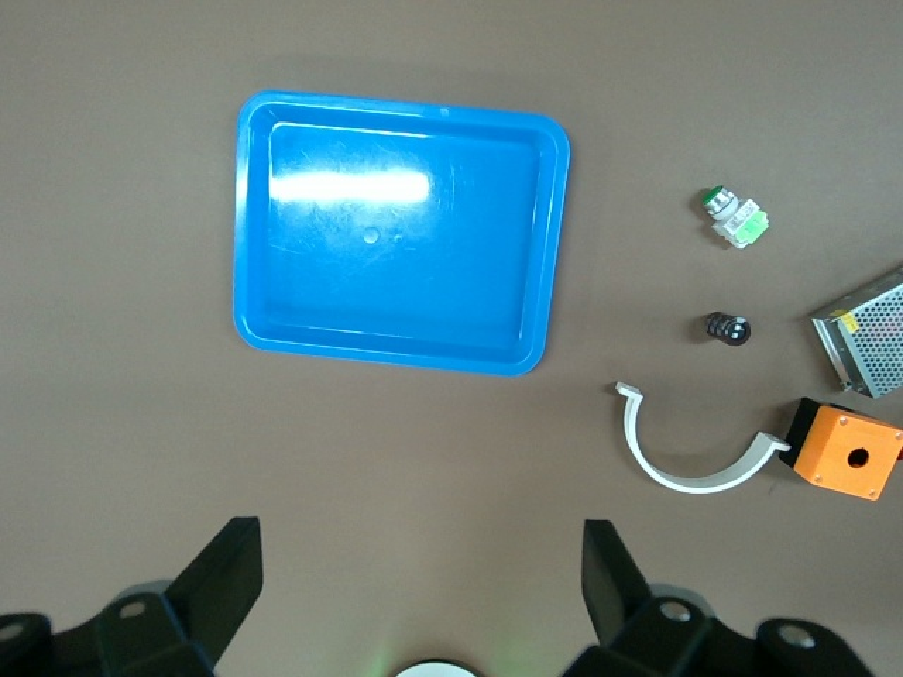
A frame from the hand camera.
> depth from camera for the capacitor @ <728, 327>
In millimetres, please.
544 mm
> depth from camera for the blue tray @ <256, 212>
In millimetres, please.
572 mm
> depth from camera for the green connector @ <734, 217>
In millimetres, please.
541 mm
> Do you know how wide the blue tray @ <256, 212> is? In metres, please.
0.330 m
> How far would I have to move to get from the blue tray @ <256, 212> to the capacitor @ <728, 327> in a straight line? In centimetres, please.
49.9 cm
